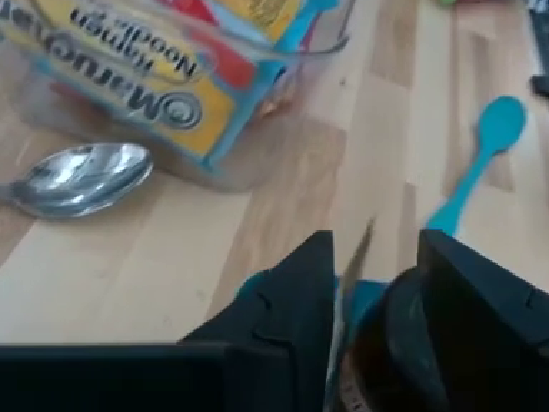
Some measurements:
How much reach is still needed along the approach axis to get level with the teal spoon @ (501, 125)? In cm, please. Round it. Approximately 27 cm.
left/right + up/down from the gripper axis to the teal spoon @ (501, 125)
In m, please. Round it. It's 0.12 m right and 0.04 m down.
